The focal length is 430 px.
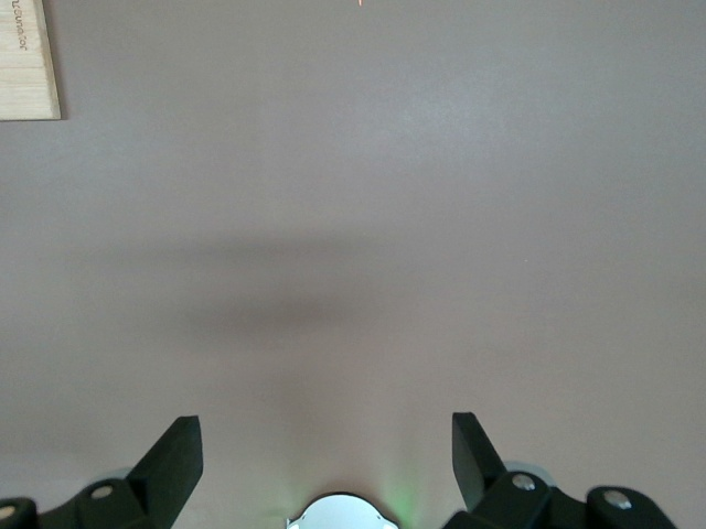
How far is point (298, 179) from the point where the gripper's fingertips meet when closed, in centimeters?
47.3

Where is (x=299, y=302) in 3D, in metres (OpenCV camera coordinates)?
(-0.084, 0.054, 0.636)

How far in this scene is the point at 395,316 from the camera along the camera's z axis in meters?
0.635

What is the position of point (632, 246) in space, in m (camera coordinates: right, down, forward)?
(0.392, -0.028, 0.599)

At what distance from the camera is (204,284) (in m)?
0.635

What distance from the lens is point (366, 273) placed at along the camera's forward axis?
0.622 metres

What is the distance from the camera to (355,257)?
61.7cm

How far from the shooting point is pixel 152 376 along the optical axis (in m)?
0.672

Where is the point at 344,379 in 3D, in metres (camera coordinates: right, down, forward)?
(-0.017, 0.176, 0.661)

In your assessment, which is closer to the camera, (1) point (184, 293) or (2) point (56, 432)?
(1) point (184, 293)

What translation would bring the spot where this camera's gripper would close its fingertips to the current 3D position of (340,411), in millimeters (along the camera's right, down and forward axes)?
(-14, 170, 510)

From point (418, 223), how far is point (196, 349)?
1.276ft

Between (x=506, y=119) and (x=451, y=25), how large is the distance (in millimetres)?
140

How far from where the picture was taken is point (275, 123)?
0.580 metres

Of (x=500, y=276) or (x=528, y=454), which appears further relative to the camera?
(x=528, y=454)

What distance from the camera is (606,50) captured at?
0.544 metres

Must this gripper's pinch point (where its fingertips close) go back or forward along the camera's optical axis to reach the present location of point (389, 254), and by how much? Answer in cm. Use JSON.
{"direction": "forward", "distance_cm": 45.1}

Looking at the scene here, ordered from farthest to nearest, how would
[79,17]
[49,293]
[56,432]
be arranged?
[56,432]
[49,293]
[79,17]

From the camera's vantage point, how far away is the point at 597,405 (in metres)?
0.654

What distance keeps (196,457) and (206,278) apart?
1.692 feet

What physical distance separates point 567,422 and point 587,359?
108mm

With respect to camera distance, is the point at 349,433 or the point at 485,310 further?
the point at 349,433

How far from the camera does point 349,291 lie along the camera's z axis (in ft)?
2.063

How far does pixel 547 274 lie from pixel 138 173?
602mm

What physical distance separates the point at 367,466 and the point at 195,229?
0.463 metres

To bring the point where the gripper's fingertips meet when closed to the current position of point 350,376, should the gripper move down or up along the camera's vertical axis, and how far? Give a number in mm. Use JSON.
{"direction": "down", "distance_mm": 110}

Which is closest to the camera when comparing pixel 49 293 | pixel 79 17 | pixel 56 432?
pixel 79 17
